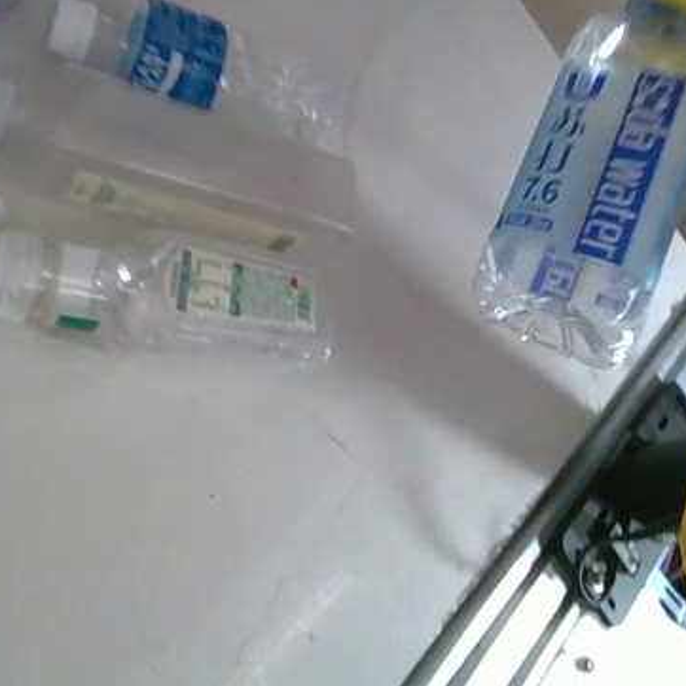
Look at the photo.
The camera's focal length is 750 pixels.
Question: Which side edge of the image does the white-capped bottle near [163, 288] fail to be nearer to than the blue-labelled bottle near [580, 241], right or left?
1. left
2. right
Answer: 2

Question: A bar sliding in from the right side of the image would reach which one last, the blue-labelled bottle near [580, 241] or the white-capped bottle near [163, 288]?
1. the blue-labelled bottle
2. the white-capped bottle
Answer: 2

